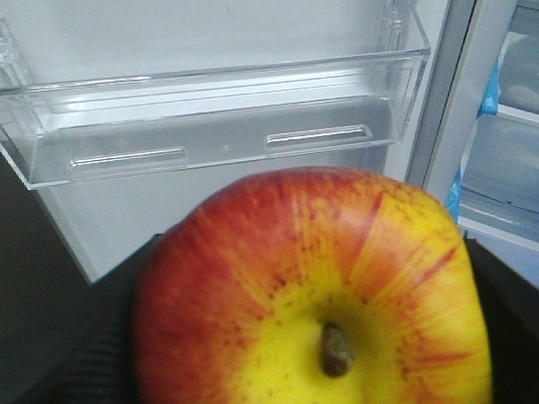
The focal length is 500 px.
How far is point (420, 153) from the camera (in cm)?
53.8
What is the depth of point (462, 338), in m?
0.085
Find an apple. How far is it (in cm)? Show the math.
Pixel: (310, 285)
Endpoints: (137, 285), (473, 285)
Apparent size = 473 - 137 = 336 px
Physical size ~ 6.1 cm
Depth = focal length * physical size / apparent size = 500 * 6.1 / 336 = 9.1 cm
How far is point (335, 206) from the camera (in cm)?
8.8
